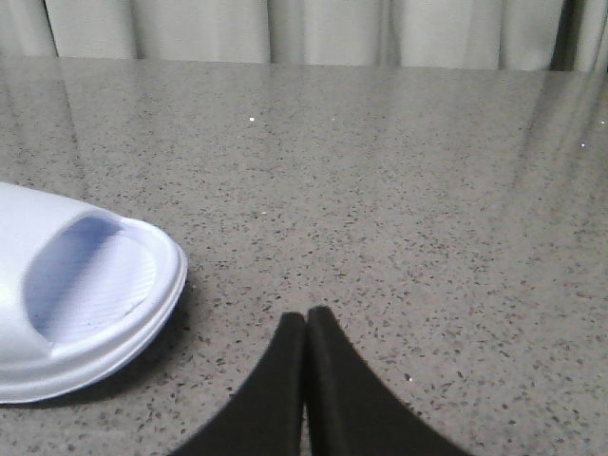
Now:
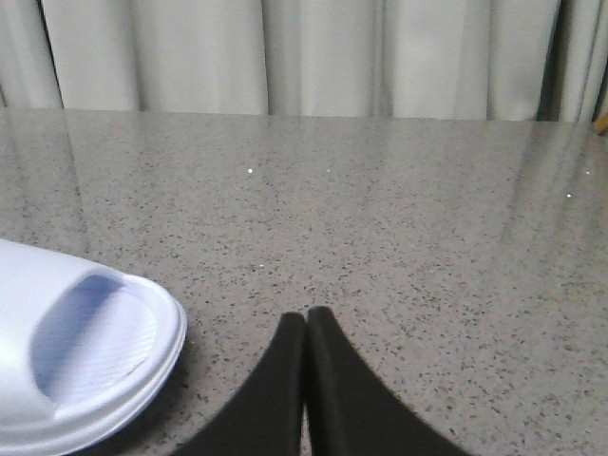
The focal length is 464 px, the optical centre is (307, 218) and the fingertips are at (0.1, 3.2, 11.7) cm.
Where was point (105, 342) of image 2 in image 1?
[103, 284]
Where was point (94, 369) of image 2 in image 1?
[92, 310]
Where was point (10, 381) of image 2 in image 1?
[4, 320]
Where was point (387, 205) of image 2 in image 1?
[394, 154]
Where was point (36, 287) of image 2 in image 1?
[29, 227]
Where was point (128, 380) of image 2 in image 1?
[126, 320]
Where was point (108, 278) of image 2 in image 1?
[105, 221]
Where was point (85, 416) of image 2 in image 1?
[83, 355]
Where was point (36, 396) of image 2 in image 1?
[31, 335]
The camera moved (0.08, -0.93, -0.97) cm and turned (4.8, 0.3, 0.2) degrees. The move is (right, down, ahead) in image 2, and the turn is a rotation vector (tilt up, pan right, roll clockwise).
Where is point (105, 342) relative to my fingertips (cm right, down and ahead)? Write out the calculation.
Match in image 1: (103, 284)
Lens distortion: small
Corrected for the turn = (103, 284) rotated by (-4.8, -0.3, -0.2) degrees = (97, 325)
Shift in y = 325 - 342 = -17 px
Pixels from centre = 325 - 218 = 107 px
Depth = (focal length * move down - pixels from centre * move ahead) / shift = (464 * (-0.93) - 107 * (-0.97)) / (-17) = (-431.52 - (-103.79)) / (-17) = -327.73 / (-17) = 19.3 cm
Right of the camera = (x - centre x) * depth / focal length = (105 - 307) * 19.3 / 464 = -8.4 cm
Down from the camera = (y - centre y) * depth / focal length = (342 - 218) * 19.3 / 464 = 5.2 cm
From the fingertips = (right, down, depth) - fingertips = (-8.4, 5.2, 19.3) - (0.1, 3.2, 11.7) = (-8.5, 2.0, 7.6) cm
Between the fingers? no
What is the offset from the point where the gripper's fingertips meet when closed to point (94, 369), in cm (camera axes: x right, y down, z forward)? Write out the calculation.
Match in image 1: (92, 310)
Lens distortion: small, but there's too little parallax to triangulate reliably
Estimated depth ~ 18.5 cm
Right of the camera ~ -8.4 cm
Down from the camera ~ 5.9 cm
From the fingertips = (right, down, depth) - fingertips = (-8.4, 5.9, 18.5) - (0.1, 3.2, 11.7) = (-8.5, 2.7, 6.8) cm
Between the fingers? no
